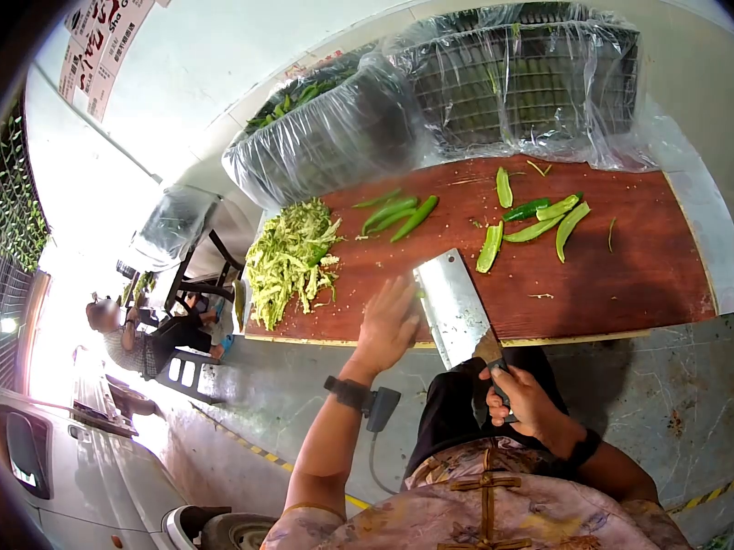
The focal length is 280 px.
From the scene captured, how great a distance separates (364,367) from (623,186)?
22.22 inches

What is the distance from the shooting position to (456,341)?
0.391 metres

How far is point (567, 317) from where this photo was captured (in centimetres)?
32.1

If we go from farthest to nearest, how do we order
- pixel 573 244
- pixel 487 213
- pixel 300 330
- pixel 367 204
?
pixel 367 204 > pixel 300 330 > pixel 487 213 > pixel 573 244

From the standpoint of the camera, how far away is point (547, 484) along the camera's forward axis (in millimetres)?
201

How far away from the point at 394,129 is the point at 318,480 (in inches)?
24.69

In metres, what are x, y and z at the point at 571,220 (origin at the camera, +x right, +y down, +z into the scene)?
(0.330, -0.096, 0.367)

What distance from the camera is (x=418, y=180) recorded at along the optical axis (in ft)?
1.929

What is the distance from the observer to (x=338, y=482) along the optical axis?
11.99 inches

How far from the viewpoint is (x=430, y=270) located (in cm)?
46.3

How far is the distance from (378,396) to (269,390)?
52.92 inches

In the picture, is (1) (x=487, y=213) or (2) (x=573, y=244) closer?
(2) (x=573, y=244)

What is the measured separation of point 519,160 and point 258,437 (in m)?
1.720

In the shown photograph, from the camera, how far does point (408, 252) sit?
20.11 inches

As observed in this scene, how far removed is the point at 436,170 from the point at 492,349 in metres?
0.409

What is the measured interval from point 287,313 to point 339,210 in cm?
27.7

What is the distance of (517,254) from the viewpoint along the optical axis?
40.3 centimetres

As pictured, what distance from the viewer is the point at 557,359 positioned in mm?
878

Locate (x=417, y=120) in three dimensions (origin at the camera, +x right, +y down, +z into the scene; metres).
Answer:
(0.097, -0.327, 0.524)

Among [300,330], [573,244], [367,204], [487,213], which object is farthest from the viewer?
[367,204]

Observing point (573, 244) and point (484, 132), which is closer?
point (573, 244)

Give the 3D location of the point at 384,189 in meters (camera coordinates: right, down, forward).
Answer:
(0.037, -0.194, 0.621)
